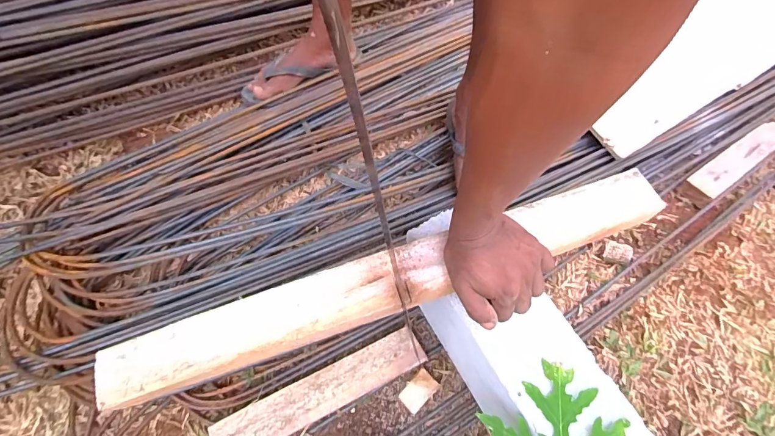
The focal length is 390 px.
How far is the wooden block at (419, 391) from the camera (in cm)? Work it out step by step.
Endpoints: (432, 376), (404, 405)
True size ≈ 6.1 cm
Apparent size = sqrt((432 - 404)^2 + (405 - 376)^2) = 40 px
Depth = focal length * true size / apparent size = 390 * 6.1 / 40 = 59.5 cm
